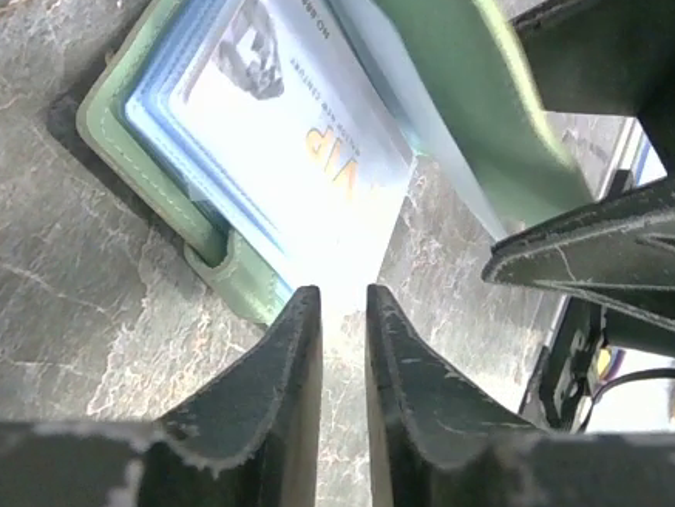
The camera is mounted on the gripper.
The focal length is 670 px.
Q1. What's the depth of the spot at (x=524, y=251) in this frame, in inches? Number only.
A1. 6.0

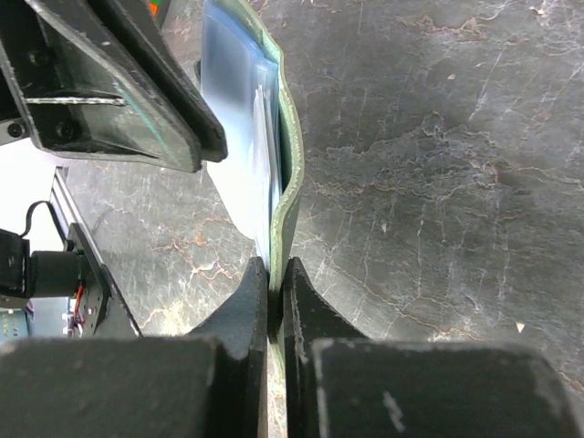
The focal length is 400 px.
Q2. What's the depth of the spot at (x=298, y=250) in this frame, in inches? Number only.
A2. 9.5

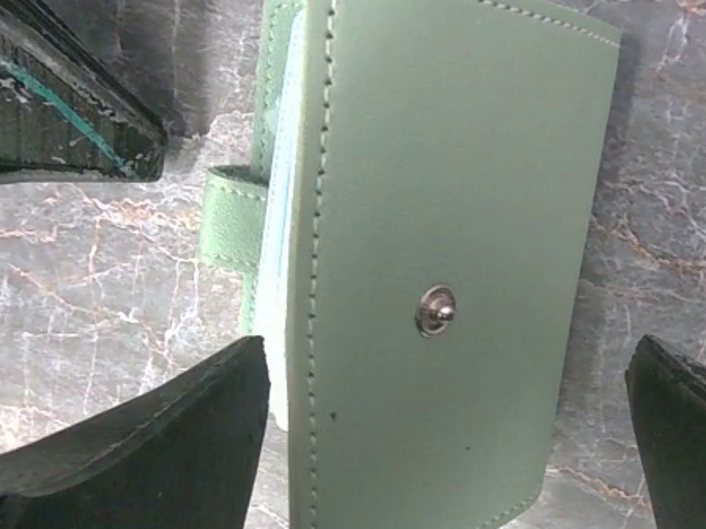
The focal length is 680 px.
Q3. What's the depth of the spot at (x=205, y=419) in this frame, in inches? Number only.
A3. 4.3

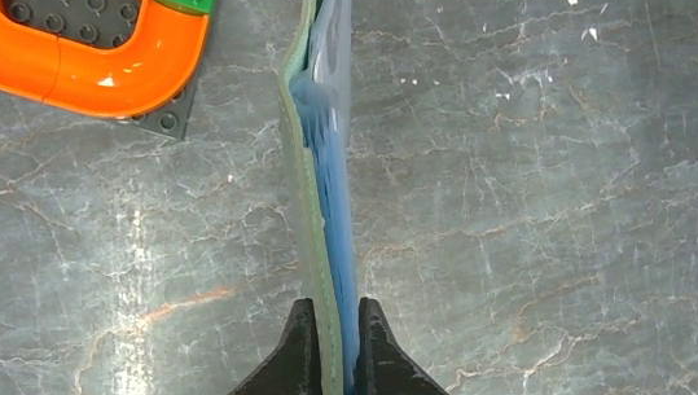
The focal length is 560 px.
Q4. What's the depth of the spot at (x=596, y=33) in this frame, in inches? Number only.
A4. 14.3

